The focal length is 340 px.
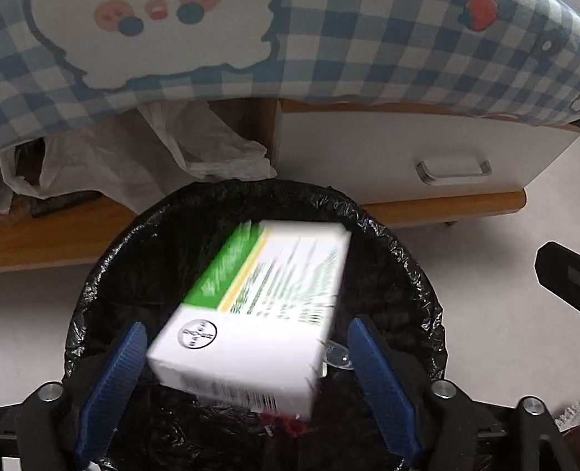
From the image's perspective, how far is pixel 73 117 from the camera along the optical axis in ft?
0.487

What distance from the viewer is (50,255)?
31.3 centimetres

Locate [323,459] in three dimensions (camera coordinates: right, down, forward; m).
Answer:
(0.038, 0.205, 0.264)

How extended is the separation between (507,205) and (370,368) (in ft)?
1.518

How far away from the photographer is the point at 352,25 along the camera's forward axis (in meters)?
0.130

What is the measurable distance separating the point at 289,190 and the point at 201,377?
0.195 meters

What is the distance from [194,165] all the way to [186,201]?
2.9 centimetres

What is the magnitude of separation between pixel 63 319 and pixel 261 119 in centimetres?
42.0

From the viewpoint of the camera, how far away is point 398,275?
10.32 inches

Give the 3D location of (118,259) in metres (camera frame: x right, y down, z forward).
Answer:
(-0.127, 0.017, 0.230)

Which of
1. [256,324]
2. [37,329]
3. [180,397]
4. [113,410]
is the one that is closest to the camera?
[113,410]

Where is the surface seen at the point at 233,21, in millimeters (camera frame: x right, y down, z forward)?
(-21, -88, 119)

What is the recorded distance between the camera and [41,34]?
0.305 feet

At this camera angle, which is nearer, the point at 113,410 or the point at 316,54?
the point at 113,410

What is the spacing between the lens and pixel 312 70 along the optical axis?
15.4 cm

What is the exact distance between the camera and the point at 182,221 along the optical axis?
0.259 metres

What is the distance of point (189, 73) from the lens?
14.1cm

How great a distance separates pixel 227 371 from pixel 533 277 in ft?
2.406

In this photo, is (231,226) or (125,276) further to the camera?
(231,226)

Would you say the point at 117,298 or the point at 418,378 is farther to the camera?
the point at 117,298

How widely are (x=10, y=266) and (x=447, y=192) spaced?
543 millimetres

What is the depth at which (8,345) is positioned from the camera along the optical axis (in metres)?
0.387

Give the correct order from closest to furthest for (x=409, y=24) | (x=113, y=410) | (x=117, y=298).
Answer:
(x=113, y=410) < (x=409, y=24) < (x=117, y=298)
